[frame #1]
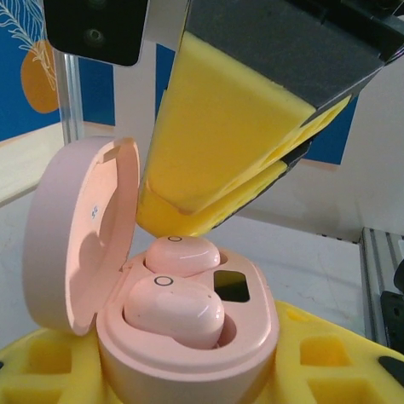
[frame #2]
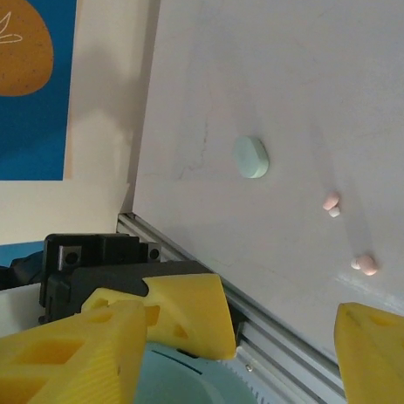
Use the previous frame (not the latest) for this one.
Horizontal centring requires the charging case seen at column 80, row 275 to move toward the right.
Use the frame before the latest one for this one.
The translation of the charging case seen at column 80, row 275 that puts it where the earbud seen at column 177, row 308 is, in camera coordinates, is 2.2cm right, 0.4cm down and 0.8cm back.
